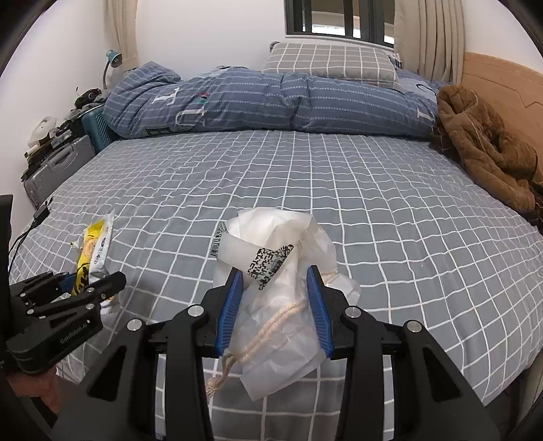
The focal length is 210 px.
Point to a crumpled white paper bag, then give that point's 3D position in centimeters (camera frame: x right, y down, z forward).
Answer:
[282,258], at (0.3, 1.8, 10.2)

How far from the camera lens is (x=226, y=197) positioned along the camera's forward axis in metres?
0.384

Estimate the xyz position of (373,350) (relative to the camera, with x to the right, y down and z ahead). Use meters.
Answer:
(0.031, 0.042, 0.053)

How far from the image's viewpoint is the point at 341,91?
2.021 ft

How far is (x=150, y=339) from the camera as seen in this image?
0.060 meters

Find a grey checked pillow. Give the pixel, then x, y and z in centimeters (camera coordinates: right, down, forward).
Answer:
(333, 61), at (24.7, -70.1, 69.6)

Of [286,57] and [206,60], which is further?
[206,60]

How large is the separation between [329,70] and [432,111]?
1.574 feet

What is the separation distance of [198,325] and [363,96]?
2.655ft

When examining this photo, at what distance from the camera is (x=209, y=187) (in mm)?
421

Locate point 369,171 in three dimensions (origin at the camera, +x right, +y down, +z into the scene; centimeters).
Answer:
(22.9, -12.3, 47.2)

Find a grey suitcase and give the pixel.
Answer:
[58,166]

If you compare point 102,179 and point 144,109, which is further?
point 144,109

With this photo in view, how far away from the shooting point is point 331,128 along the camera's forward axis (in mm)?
691

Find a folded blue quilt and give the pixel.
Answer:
(272, 102)

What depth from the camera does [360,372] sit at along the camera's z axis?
0.045m

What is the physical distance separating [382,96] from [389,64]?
0.789 feet

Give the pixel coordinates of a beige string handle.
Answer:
(258, 336)

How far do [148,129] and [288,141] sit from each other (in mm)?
677

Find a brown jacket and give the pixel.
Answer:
(485, 142)

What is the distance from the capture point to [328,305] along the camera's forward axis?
7.9 cm

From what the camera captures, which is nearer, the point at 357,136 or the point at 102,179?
the point at 102,179

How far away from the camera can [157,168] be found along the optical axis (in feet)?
1.751
